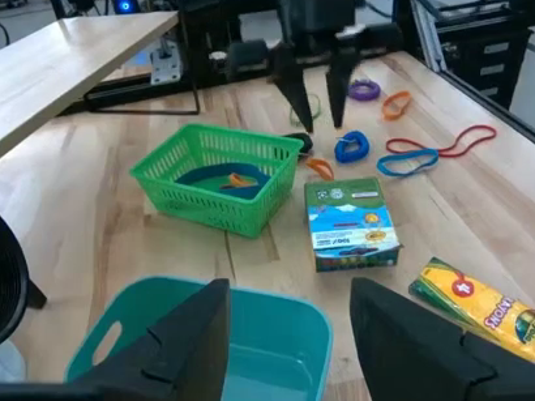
What vertical correction in the tool frame aligns the tool tip with the teal bin near <281, 328>?
=> Down by 114 millimetres.
Tell me if the green basket near <202, 145> is further right than the fingers. Return a boolean.
=> False
Along the direction of approach, how far does the teal bin near <281, 328> lie ahead of the tips?
=> 152 millimetres.
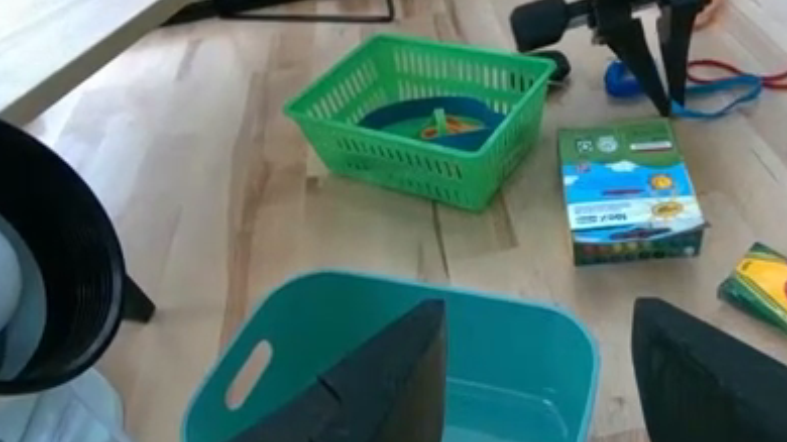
What vertical correction in the tool frame aligns the tool tip with the wooden board near <41, 13>?
=> Up by 34 millimetres.
Tell me if the wooden board near <41, 13> is further right than the fingers. Return a boolean.
=> False
Along the direction of approach, how far does the teal bin near <521, 346> lie ahead of the tips?
=> 153 millimetres.
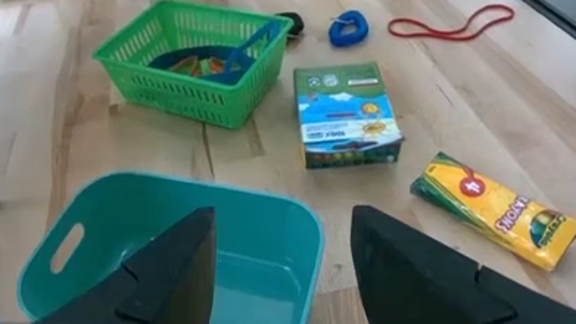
What vertical correction in the tool frame aligns the tool tip with the yellow crayon packet near <519, 223>?
=> Down by 91 millimetres.
Tell me if the yellow crayon packet near <519, 223> is further right than the fingers. Return a boolean.
=> True
Along the direction of approach, how far does the yellow crayon packet near <519, 223> lie ahead of the tips?
=> 158 millimetres.
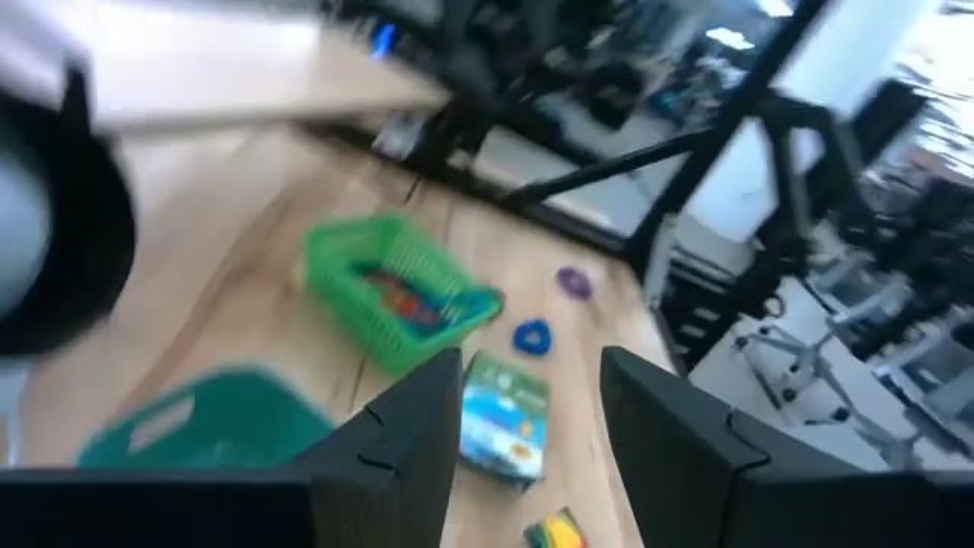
What vertical correction in the tool frame aligns the tool tip with the teal plastic bin near <232, 420>?
=> Down by 119 millimetres.
Tell me if the teal plastic bin near <232, 420> is further right than the fingers. Return a boolean.
=> False
Along the direction of approach, how far does the teal plastic bin near <232, 420> lie ahead of the tips?
=> 141 millimetres.
